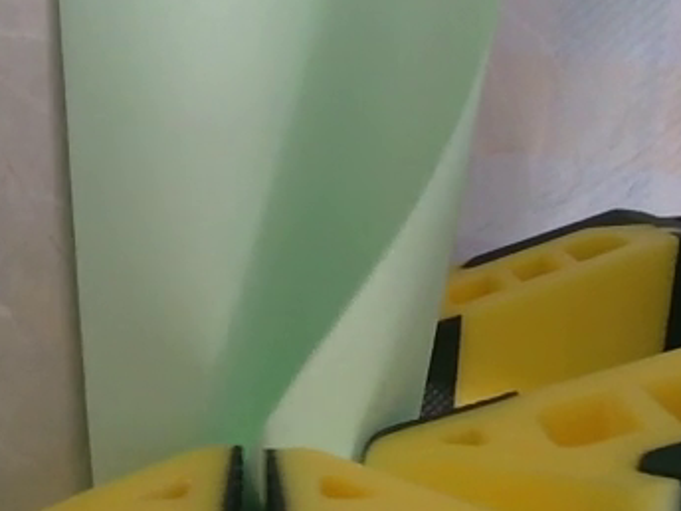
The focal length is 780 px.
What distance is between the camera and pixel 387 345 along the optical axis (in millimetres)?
110

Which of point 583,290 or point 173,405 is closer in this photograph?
point 173,405

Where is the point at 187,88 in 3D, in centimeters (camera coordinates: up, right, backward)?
(1.9, -1.8, -8.8)

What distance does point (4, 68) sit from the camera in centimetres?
7.1

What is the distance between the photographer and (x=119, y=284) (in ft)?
0.286

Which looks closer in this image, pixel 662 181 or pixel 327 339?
pixel 327 339

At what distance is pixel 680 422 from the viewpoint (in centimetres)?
9.4

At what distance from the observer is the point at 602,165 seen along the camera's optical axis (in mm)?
259

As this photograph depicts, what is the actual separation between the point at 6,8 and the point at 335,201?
2.13 inches

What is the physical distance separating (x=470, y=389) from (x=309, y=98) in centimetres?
6.3

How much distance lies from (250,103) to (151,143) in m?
0.016

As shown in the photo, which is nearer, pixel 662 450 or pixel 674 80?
pixel 662 450

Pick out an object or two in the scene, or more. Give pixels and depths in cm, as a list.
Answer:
- paper plane [222, 171]: 9.4 cm

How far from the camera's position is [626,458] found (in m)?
0.089

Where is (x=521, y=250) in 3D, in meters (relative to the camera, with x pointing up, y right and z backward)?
(0.001, 0.035, -0.160)

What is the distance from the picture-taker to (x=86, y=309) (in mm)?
86

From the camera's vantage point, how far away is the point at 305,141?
10.5 centimetres

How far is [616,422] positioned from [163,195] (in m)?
0.061
